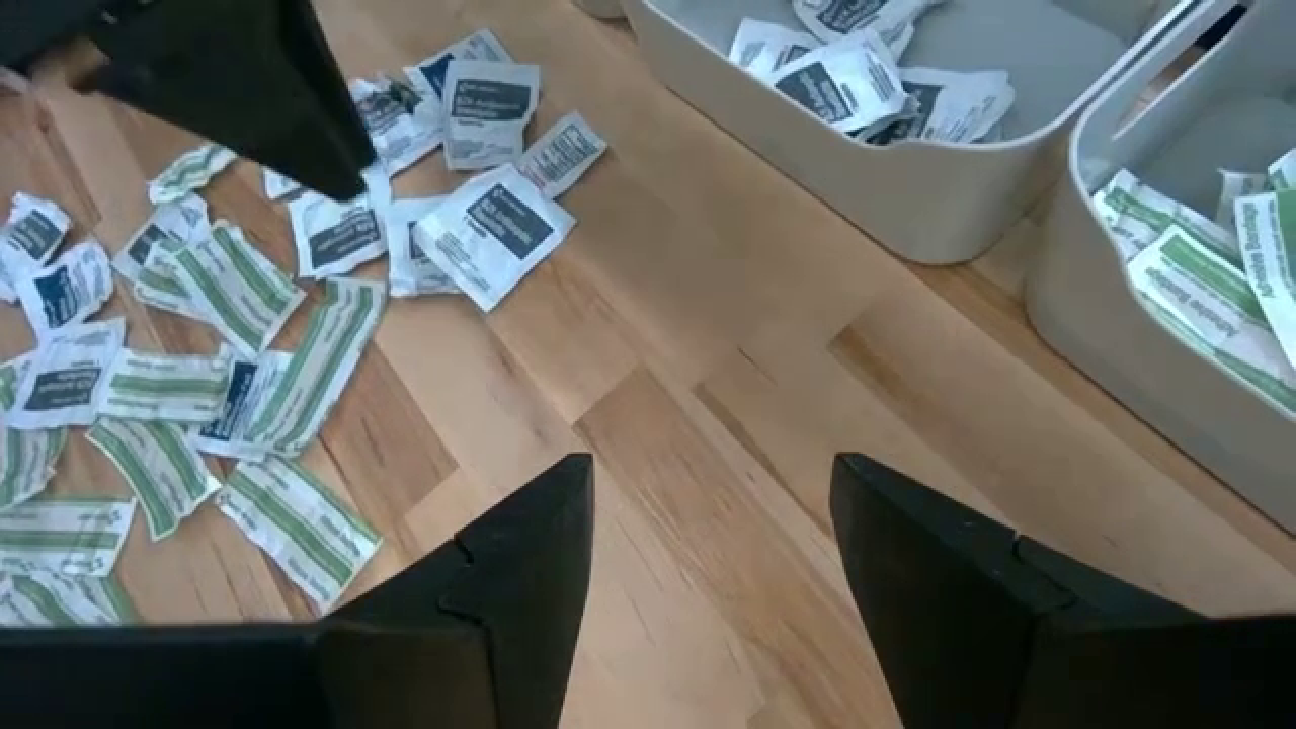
> Does a 0.071 m opening suffice to grasp the green-and-white strip sachet at <294, 519> across its width?
Yes.
> depth from camera for the green-striped bandage sachet at <61, 533>
(Unit: meters) A rough figure will do.
0.29 m.
> How wide is the white sachet at <497, 225> where the fingers would close on it? (Unit: meters) A rough figure will do.
0.05 m.
> The green-and-white strip sachet at <294, 519> is how far from the camera? (Unit: meters) A rough figure will do.
0.27 m.
